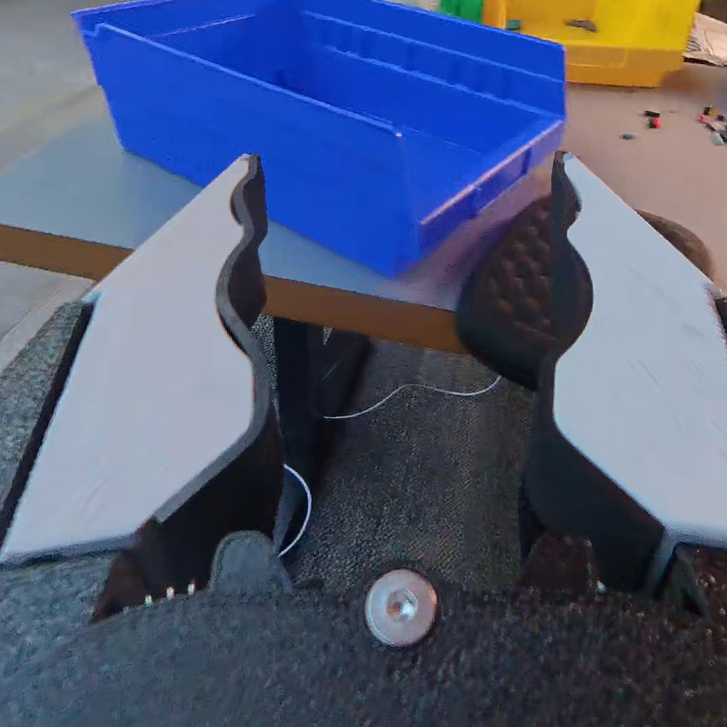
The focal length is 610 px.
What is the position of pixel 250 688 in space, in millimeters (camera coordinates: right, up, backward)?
(-8, -24, -55)

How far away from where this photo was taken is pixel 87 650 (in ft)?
0.192

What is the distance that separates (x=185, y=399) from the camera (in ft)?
0.265

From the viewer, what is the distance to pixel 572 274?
3.95 inches

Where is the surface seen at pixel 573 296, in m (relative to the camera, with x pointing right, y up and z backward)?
(0.036, 0.013, -0.101)

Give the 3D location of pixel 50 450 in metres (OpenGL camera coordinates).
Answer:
(-0.035, -0.008, -0.077)

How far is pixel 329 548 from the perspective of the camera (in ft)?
3.315

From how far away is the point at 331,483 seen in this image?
108.4 cm

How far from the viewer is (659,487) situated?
0.068m

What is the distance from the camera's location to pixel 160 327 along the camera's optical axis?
90 mm

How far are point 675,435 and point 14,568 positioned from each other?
71mm

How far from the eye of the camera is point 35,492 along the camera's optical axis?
7.4 centimetres

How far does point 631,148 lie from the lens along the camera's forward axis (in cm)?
49.7
